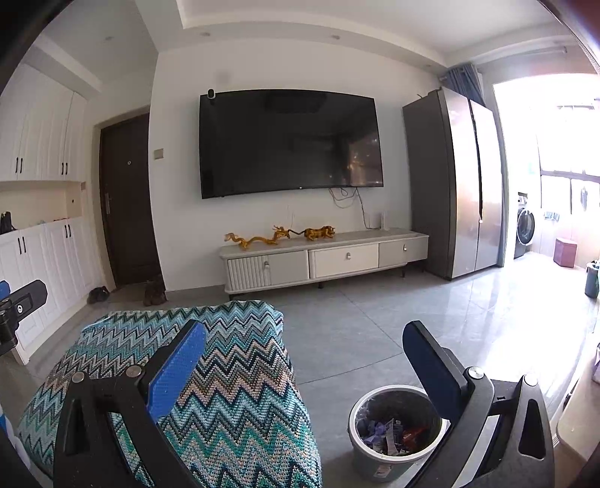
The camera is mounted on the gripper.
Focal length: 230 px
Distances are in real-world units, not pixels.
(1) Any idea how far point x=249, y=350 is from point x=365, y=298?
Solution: About 1.35 meters
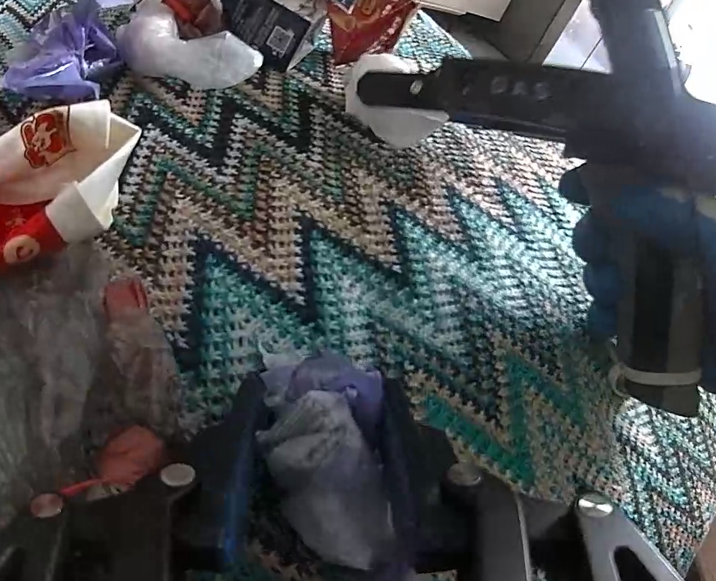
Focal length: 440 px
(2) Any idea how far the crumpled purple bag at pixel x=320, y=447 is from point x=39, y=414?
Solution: About 0.08 meters
